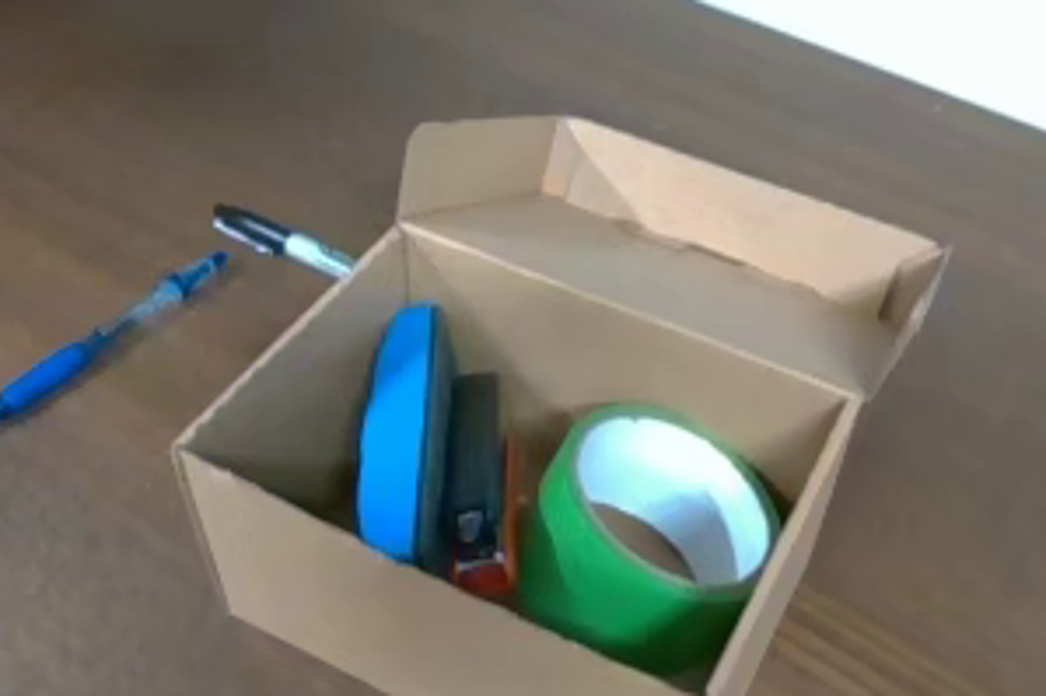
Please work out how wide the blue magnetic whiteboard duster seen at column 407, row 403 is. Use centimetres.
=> 3.0 centimetres
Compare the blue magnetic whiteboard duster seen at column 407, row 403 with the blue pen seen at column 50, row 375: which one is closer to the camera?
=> the blue magnetic whiteboard duster
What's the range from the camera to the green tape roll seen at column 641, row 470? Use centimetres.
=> 44.0 centimetres
